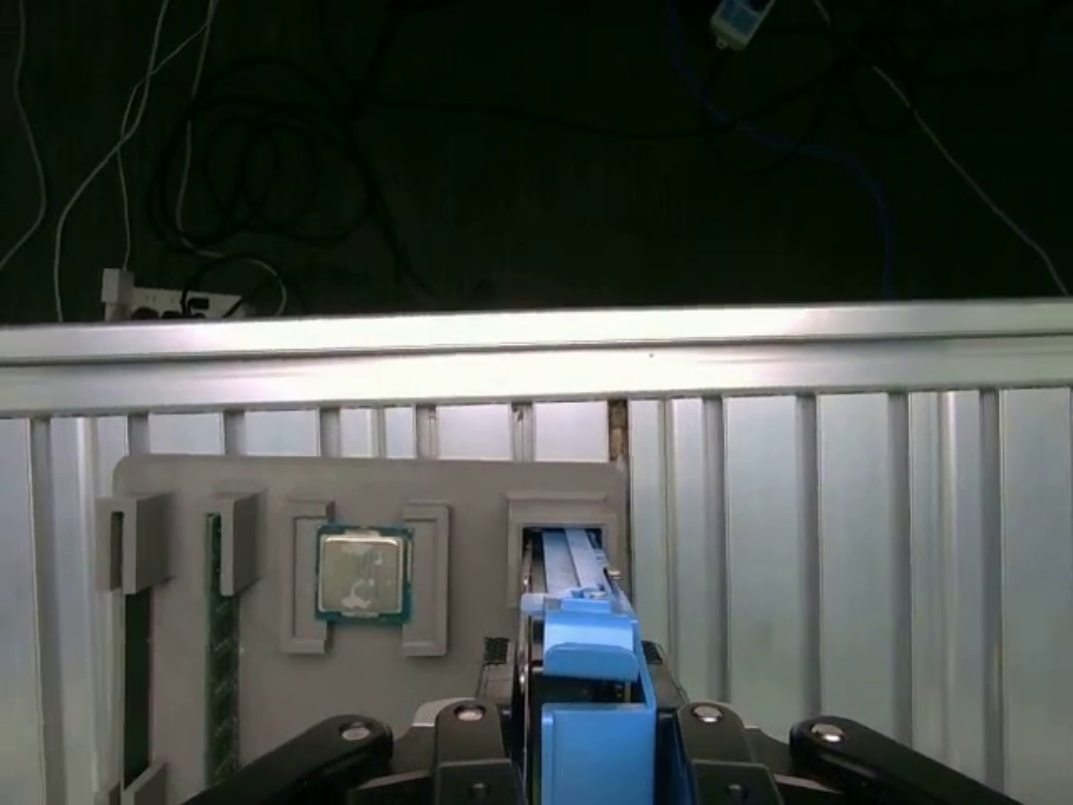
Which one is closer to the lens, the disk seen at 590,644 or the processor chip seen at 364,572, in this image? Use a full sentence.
The disk seen at 590,644 and the processor chip seen at 364,572 differ in depth, and the closer of them is the disk.
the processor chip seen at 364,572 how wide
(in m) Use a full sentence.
Side to side, the width of the processor chip seen at 364,572 is about 0.037 m.
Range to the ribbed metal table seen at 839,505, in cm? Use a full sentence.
The distance between the lens and the ribbed metal table seen at 839,505 is 28.3 cm.
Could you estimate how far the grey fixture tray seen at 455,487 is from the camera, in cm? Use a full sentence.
The grey fixture tray seen at 455,487 has a depth from the camera of 26.8 cm.
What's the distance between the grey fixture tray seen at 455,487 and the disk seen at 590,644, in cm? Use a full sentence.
The segment joining the grey fixture tray seen at 455,487 and the disk seen at 590,644 has a length of 14.7 cm.
